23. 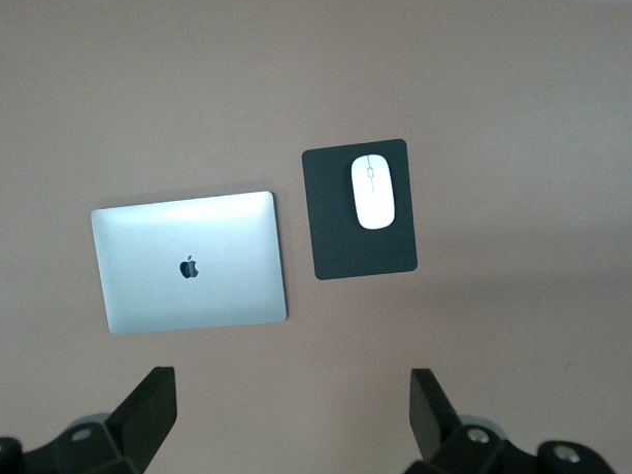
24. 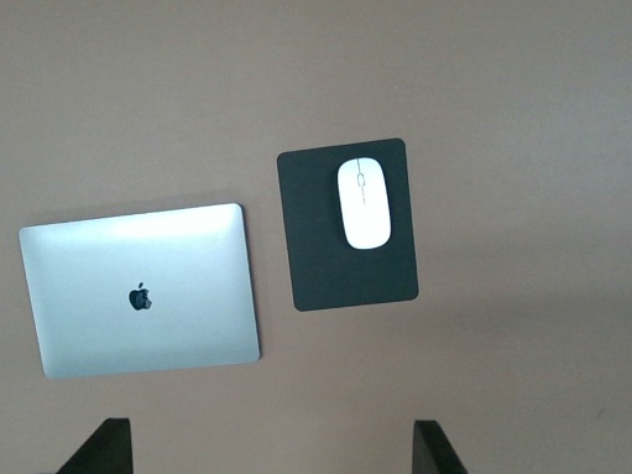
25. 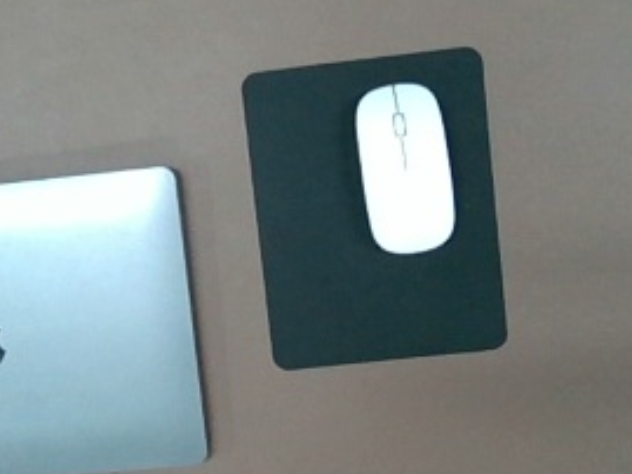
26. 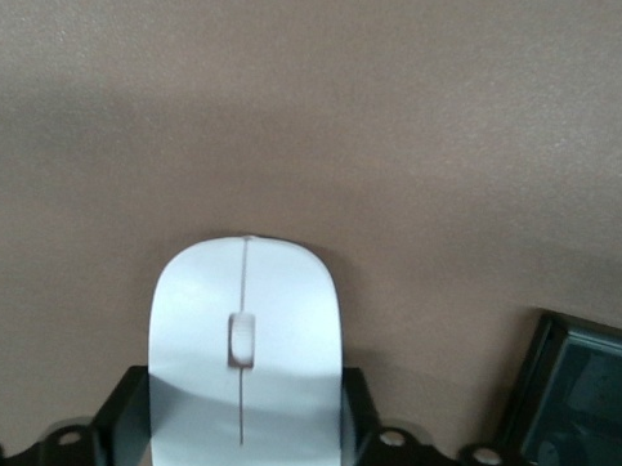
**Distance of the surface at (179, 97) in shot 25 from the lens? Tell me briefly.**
Close to 0.631 m.

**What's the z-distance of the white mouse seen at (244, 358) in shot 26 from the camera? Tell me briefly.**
About 0.141 m.

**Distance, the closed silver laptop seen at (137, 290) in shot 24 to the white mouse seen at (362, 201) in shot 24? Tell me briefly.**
It comes to 0.320 m.

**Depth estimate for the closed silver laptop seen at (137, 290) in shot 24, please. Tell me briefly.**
0.629 m from the camera.

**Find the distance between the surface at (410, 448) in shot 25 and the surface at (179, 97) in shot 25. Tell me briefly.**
Best guess: 0.296 m.

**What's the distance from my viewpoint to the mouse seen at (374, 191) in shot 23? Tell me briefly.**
The camera is 0.608 m from the mouse seen at (374, 191) in shot 23.

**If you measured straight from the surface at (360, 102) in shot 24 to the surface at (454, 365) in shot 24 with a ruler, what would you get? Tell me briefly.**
About 0.366 m, straight-line.

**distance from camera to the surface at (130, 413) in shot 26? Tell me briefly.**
It's 0.133 m away.

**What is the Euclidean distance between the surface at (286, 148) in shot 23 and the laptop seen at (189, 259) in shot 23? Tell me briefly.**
Around 0.240 m.

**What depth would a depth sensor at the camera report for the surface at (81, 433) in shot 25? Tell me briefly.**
Around 0.641 m.

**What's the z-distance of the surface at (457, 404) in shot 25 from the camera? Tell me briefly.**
Close to 0.644 m.

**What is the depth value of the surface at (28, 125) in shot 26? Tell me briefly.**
It's 0.148 m away.

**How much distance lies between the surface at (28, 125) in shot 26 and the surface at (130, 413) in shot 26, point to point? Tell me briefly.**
I'd say 0.093 m.

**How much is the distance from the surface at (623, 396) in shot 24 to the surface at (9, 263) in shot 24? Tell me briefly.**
0.850 m or so.

